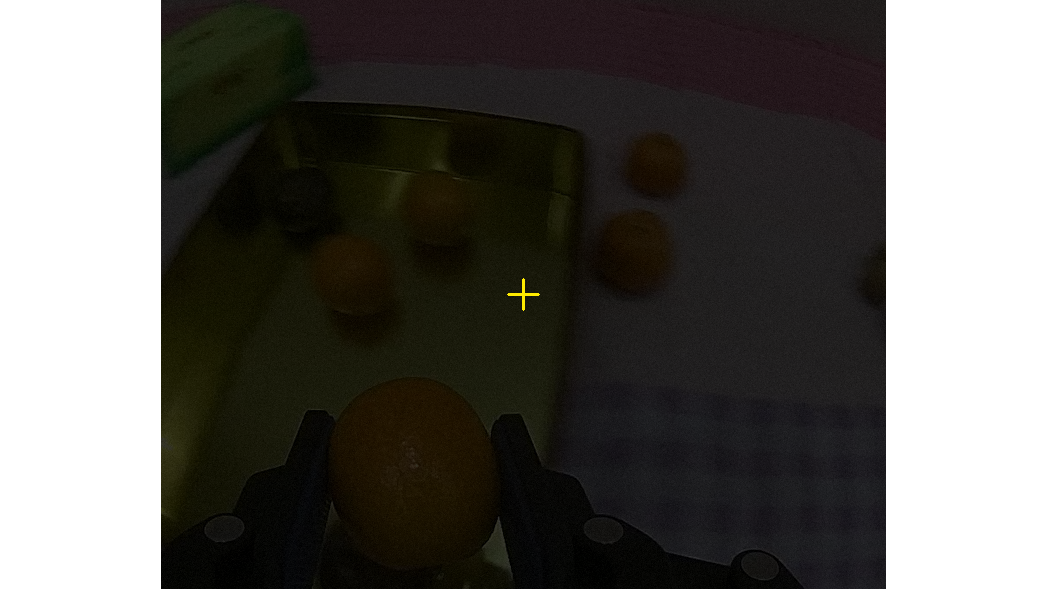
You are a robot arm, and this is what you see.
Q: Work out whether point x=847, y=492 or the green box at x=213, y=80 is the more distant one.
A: The green box at x=213, y=80.
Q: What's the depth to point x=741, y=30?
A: 45.3 cm.
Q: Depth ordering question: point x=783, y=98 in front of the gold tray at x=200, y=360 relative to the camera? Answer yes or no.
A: No.
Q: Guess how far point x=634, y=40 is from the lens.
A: 41.7 cm.
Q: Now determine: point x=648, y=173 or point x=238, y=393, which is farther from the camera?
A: Point x=648, y=173.
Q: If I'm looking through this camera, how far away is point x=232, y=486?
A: 19.4 cm.
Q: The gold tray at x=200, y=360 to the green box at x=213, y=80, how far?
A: 18.6 cm.
